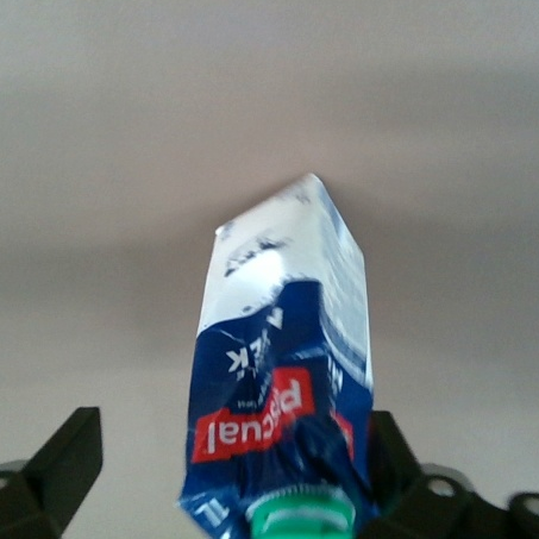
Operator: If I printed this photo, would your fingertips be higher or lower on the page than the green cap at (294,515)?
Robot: The fingertips are higher in the photo.
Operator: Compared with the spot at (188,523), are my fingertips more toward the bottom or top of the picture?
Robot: The fingertips are nearer the top of the picture than the spot at (188,523).
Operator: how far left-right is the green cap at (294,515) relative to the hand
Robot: Should be 1.8 cm to the right.
